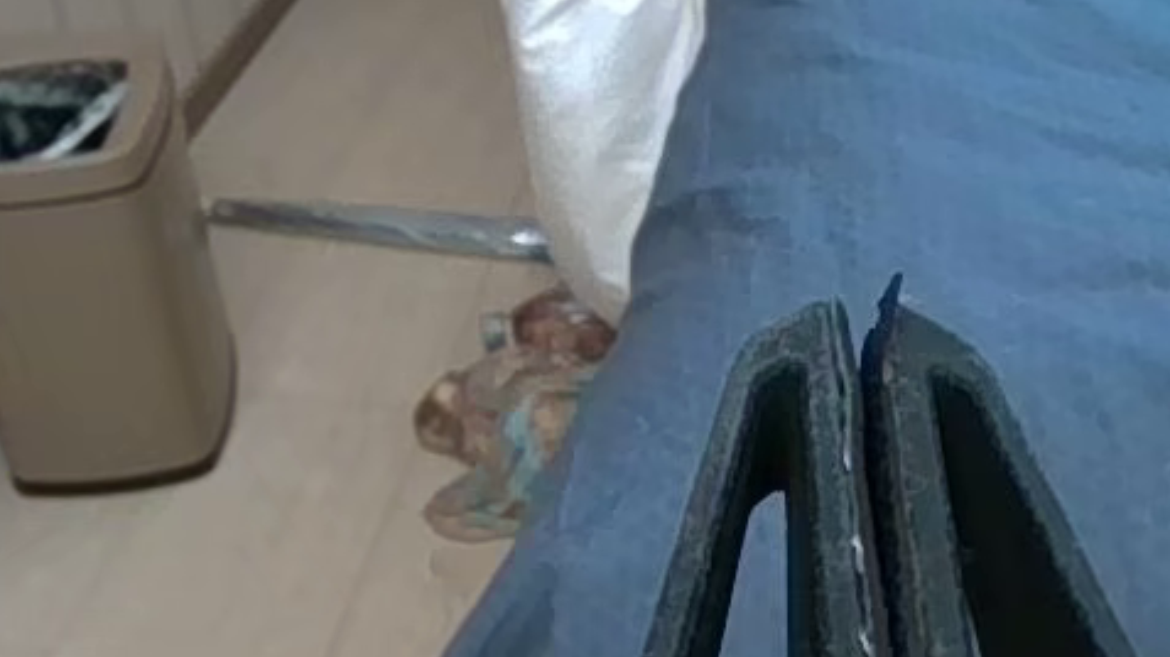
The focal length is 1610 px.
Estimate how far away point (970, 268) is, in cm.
42.4
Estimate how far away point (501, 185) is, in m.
1.34
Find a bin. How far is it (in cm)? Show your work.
Position in the image: (62, 236)
Edge pixels: (17, 42), (126, 485)
Span in the image = √((126 - 17)² + (485 - 42)²) = 456 px
Physical span ≈ 29.8 cm
Depth = focal length × physical span / span in the image = 1610 × 29.8 / 456 = 105.2 cm
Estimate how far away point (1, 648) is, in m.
0.95
